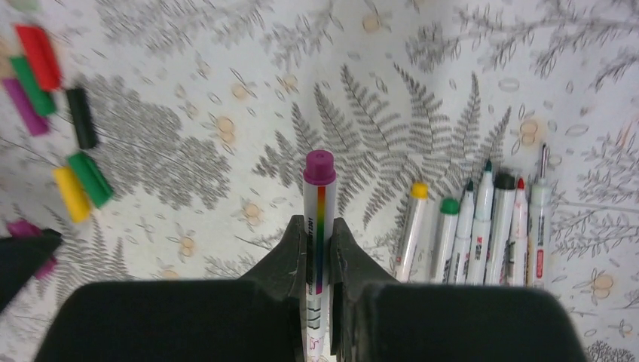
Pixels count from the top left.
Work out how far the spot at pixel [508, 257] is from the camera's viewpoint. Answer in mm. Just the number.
201
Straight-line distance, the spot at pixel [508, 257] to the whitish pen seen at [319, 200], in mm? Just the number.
154
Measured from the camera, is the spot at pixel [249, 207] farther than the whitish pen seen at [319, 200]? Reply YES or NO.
YES
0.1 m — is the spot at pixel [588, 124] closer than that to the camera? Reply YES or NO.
NO
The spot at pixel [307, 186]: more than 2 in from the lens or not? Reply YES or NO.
YES
